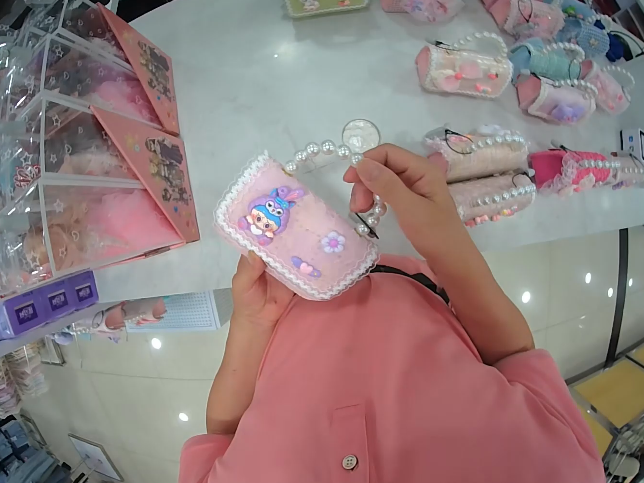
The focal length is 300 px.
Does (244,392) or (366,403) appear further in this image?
(244,392)

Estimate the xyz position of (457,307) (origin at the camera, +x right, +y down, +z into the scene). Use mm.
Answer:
(157, 73, 307)

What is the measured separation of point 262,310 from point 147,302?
68.8 centimetres

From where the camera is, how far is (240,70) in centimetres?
47.6

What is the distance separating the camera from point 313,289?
294 mm

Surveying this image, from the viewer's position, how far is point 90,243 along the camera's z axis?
263mm

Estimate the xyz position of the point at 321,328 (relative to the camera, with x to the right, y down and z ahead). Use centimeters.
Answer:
(0.0, 9.1, 30.2)

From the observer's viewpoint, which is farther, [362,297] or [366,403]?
[362,297]

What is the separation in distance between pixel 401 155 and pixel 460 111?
326mm

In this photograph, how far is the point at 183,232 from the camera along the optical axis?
44.0cm

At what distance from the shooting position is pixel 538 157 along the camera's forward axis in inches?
16.30

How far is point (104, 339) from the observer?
5.226 ft

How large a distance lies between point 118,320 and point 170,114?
0.574 metres

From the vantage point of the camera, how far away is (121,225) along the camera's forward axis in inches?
12.17

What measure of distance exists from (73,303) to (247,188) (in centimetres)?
51.5

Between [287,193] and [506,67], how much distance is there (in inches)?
17.16

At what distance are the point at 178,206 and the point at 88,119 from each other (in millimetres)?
211

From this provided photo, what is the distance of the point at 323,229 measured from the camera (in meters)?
0.266

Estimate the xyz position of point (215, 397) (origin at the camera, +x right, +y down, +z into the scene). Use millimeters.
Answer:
(-153, 222, 362)

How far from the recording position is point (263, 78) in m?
0.476
